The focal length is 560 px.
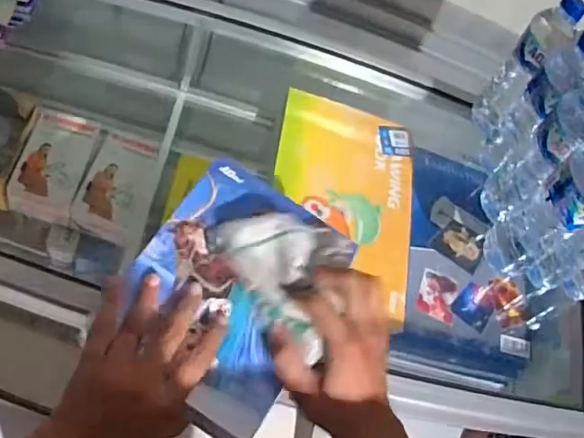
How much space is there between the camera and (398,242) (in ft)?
2.326

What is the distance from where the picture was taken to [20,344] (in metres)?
1.148

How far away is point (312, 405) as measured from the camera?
41.7 cm

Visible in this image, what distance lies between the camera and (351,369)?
41.4 cm

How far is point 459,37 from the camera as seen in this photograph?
120.6 cm

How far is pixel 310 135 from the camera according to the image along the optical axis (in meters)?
0.728

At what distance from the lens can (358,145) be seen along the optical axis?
748 millimetres

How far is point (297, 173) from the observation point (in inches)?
27.52

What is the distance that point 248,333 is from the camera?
1.446ft
